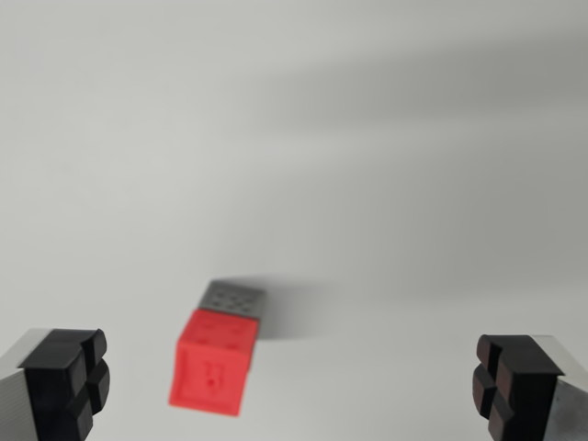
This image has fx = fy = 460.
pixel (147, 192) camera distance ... 41.7 centimetres
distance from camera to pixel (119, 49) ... 38.6 centimetres
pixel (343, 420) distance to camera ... 47.7 centimetres
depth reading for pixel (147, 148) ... 40.7 centimetres
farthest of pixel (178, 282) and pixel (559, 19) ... Pixel (178, 282)
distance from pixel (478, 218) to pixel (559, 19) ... 17.1 centimetres
